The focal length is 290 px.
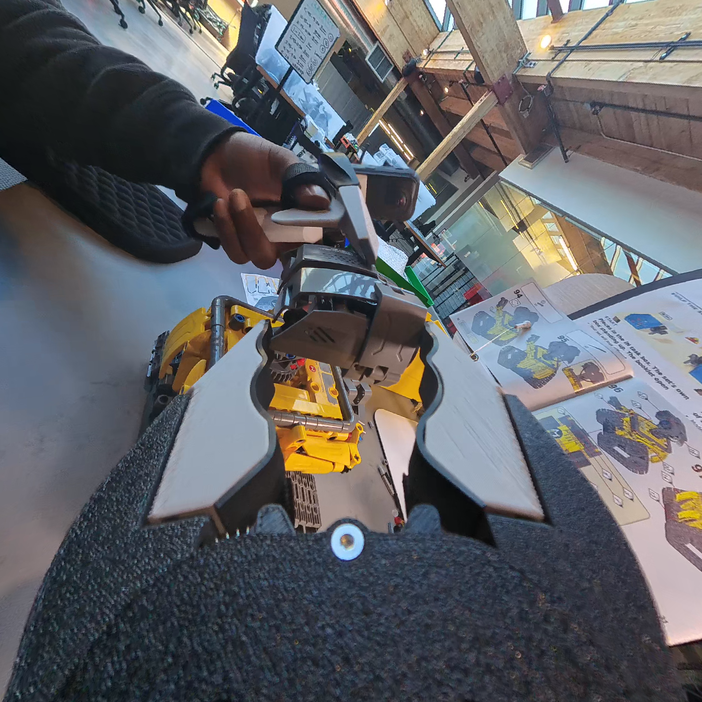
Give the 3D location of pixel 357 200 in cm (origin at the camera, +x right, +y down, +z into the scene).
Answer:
(0.4, -9.2, 18.0)

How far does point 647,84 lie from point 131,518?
4815mm

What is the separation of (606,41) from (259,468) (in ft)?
19.05

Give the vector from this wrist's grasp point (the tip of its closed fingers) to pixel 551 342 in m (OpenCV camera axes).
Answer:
(0.246, 0.004, 0.209)

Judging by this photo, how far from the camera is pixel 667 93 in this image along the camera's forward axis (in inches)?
108.52

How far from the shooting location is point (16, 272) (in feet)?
0.71

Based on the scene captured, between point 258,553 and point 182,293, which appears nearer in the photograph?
point 258,553

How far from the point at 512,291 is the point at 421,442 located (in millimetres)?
433

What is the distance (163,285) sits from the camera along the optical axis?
12.26 inches

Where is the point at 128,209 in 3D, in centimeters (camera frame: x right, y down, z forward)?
(-23.7, -15.1, 31.3)

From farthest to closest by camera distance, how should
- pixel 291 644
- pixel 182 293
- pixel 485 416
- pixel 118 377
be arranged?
pixel 182 293 > pixel 118 377 > pixel 485 416 > pixel 291 644

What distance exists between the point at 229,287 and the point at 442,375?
0.36 m

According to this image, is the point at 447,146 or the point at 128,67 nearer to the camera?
the point at 128,67

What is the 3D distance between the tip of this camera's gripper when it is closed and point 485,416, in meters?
0.09

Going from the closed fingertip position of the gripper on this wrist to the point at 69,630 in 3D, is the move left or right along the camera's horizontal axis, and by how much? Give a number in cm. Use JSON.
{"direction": "left", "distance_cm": 4.3}

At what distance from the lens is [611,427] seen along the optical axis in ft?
0.94

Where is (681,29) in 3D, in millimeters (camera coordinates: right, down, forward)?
(3175, -3091, 2828)

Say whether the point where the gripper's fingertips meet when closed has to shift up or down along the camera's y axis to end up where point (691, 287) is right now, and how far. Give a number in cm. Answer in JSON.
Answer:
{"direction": "up", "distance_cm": 6.2}

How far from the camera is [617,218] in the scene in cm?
376.0

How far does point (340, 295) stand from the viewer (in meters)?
0.13

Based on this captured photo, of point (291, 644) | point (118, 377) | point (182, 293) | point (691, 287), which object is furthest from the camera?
point (691, 287)

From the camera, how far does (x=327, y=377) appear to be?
0.652ft

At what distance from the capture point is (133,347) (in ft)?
0.81

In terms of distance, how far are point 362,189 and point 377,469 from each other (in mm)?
316

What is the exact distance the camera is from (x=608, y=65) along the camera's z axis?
10.723 ft

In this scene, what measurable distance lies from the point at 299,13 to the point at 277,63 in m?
0.62

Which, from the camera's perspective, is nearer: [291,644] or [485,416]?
[291,644]
